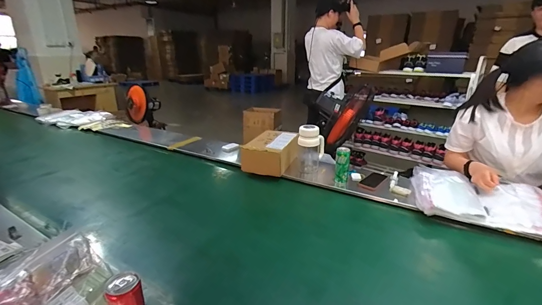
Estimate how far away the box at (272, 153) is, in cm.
141.8
